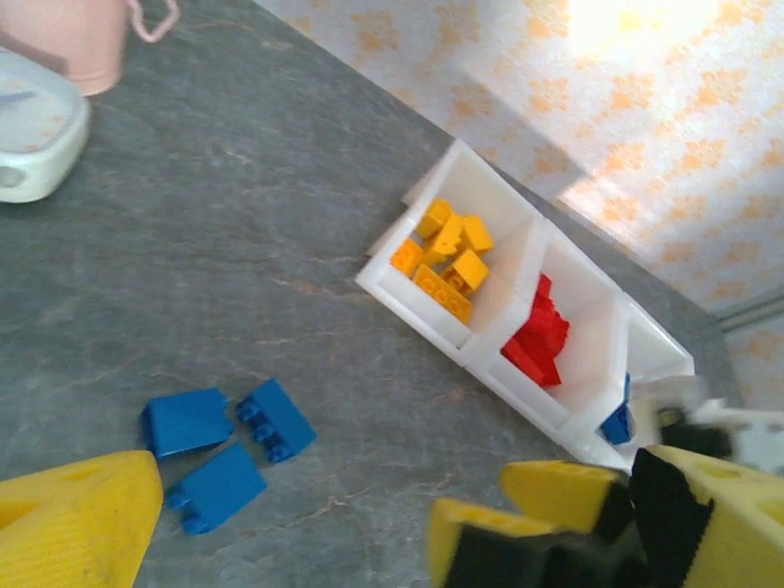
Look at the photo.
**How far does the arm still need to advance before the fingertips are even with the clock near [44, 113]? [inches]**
That'd be 9.7 in.

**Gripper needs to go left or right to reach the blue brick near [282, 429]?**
From what I can see, left.

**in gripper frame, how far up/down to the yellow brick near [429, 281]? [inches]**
It's 4.2 in down in the gripper's frame.

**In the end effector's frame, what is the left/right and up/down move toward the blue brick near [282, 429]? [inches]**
Move the gripper 2.7 in to the left and 5.2 in down.

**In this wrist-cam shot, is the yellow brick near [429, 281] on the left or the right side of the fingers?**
Going by the photo, right.

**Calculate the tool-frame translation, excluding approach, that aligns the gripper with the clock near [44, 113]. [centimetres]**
To line the gripper up with the clock near [44, 113] in its own frame, it should move 21.8 cm to the left and 4.4 cm up.

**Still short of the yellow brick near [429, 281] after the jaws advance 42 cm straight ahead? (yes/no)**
No.

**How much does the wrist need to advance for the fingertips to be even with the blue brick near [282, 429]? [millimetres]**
Something like 162 mm.

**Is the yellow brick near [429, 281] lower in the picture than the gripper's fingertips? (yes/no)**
No.

